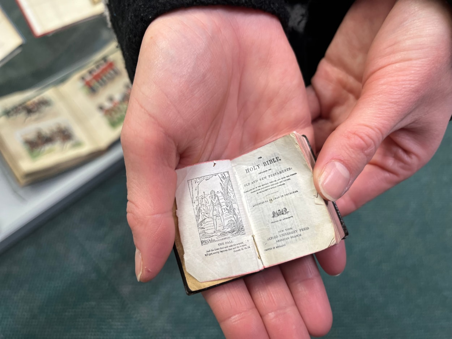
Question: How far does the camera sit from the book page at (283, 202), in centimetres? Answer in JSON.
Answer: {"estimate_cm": 16.1}

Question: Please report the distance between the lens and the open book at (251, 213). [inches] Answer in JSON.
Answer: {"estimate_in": 6.5}

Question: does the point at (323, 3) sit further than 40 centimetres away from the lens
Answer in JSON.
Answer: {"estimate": false}

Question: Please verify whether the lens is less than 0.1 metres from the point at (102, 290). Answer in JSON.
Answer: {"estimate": false}

